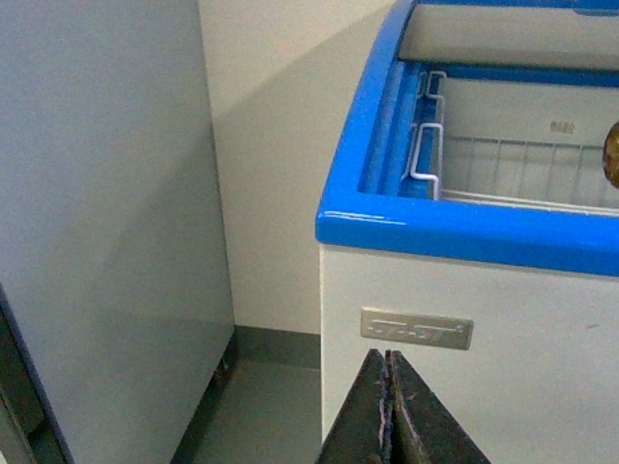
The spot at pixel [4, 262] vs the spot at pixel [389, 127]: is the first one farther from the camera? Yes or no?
Yes.
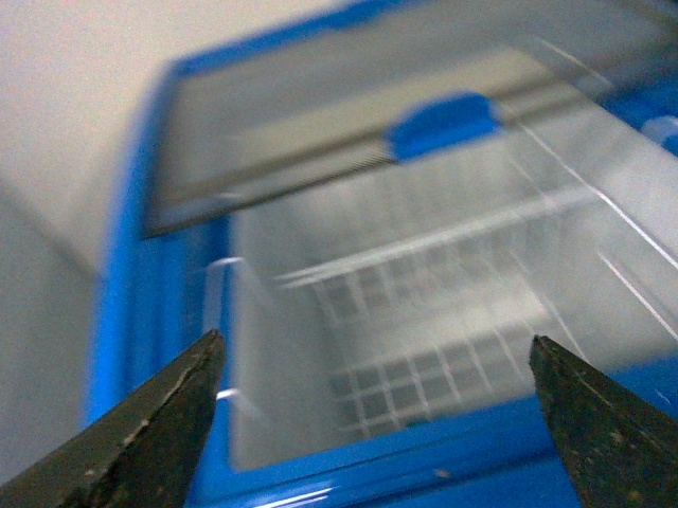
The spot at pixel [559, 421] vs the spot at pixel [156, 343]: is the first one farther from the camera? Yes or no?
No.
